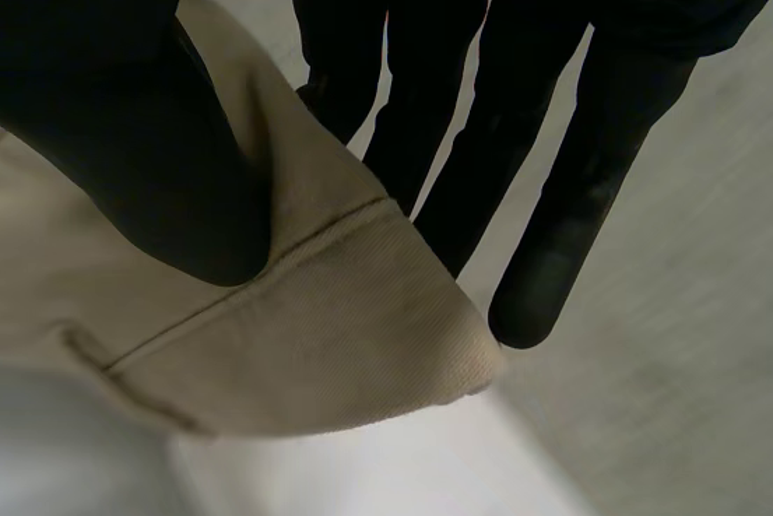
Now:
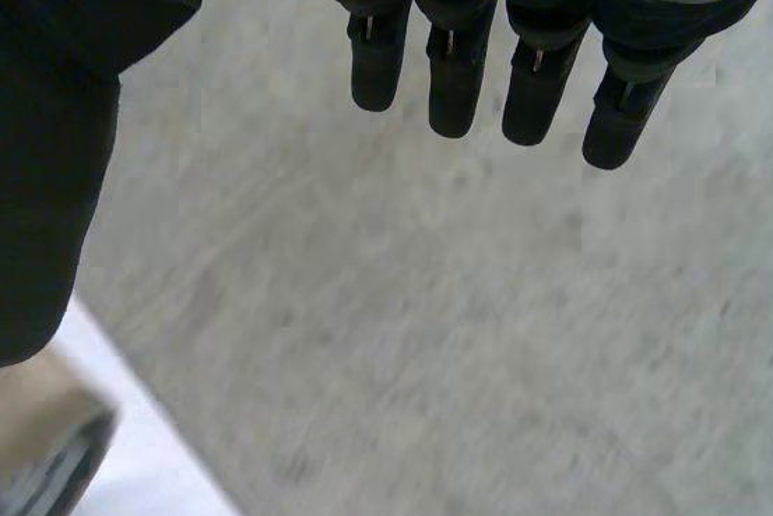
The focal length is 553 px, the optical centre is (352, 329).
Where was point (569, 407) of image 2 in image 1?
[714, 246]
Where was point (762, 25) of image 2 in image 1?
out of view
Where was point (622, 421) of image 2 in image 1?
[764, 257]
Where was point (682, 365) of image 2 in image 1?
out of view
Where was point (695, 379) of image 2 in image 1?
out of view
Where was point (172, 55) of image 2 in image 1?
out of view
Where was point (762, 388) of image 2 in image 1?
out of view
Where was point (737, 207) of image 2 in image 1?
out of view
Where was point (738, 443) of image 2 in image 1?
out of view
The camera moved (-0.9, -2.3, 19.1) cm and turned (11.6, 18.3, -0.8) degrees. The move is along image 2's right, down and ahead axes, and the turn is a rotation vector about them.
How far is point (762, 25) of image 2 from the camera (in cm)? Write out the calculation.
In image 1: out of view, so can't triangulate
Depth ~ 46.9 cm
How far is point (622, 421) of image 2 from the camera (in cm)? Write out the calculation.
In image 1: (764, 257)
Lens distortion: small
Without the rotation = (764, 257) rotated by (-11.6, -18.3, 0.8) degrees = (535, 376)
Disparity in x = 535 - 622 = -87 px
Pixels from centre = 535 - 352 = 183 px
Depth = (focal length * move right - pixels from centre * move ahead) / disparity = (553 * (-0.9) - 183 * 19.1) / (-87) = (-497.7 - 3495.3) / (-87) = -3993 / (-87) = 45.9 cm
